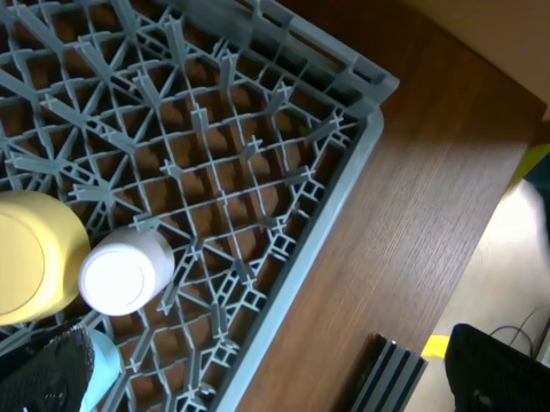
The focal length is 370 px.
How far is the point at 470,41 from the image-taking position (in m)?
0.436

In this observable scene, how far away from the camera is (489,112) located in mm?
455

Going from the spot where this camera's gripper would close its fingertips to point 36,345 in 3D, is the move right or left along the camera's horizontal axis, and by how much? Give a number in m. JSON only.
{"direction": "left", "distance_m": 0.047}

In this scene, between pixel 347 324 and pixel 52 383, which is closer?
pixel 52 383

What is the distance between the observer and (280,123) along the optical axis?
15.91 inches

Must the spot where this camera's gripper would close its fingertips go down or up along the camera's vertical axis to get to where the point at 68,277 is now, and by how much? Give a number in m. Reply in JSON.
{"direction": "down", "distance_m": 0.025}

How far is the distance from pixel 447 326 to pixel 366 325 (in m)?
1.081

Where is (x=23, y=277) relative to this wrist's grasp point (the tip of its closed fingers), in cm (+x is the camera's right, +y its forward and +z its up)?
(-19.5, 19.0, -2.2)

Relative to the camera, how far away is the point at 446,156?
1.467ft

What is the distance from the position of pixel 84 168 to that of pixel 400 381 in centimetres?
41.2

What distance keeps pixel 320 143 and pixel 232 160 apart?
0.098 m

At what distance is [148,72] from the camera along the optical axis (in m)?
0.375

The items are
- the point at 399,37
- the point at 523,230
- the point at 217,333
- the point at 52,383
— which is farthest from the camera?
the point at 523,230

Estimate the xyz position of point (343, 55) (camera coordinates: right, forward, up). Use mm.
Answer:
(58, 318, 129)

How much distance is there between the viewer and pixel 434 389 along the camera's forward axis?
1.365 m

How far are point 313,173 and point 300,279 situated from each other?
0.116m

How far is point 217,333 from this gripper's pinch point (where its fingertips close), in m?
0.280

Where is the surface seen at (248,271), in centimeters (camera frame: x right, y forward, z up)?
(-2.8, 38.4, -6.8)

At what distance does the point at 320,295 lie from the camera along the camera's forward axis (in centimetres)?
42.5

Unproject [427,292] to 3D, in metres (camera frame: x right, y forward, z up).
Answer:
(0.183, 0.449, -0.104)

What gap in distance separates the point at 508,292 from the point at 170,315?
140.1 centimetres

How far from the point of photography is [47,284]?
0.290 m

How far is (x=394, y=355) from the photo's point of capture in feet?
1.392

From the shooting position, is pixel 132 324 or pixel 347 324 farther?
pixel 347 324

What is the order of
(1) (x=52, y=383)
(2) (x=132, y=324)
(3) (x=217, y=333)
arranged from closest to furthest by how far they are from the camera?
(1) (x=52, y=383) < (3) (x=217, y=333) < (2) (x=132, y=324)

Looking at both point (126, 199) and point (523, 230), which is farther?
point (523, 230)

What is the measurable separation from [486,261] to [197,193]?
1.301m
